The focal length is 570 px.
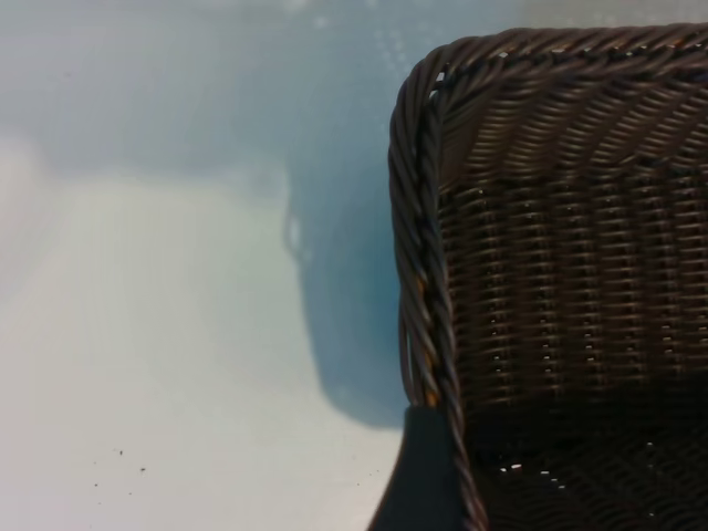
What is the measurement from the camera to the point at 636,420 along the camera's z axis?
0.430 metres

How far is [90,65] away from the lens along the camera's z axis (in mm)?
403

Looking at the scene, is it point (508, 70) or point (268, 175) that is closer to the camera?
point (508, 70)

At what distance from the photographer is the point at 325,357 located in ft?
1.364

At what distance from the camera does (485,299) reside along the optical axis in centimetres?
41.9

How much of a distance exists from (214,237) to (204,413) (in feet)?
0.400

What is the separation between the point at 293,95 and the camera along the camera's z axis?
0.430 meters

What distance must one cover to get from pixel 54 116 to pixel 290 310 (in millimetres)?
209

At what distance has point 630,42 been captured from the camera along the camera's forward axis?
0.323m

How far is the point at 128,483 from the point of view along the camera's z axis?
38.1cm

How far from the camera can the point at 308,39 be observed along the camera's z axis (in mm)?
437

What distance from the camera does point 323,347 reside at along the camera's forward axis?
0.416 metres

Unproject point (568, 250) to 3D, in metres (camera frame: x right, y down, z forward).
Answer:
(0.155, 0.000, 0.431)

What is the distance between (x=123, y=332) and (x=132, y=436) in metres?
0.069

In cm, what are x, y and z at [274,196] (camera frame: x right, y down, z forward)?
(-6.3, -4.0, 41.9)

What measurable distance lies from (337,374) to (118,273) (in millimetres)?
168

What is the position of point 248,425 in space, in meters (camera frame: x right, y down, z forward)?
(-0.079, 0.122, 0.400)

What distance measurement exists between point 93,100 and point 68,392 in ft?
0.654

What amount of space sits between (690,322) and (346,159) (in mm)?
293
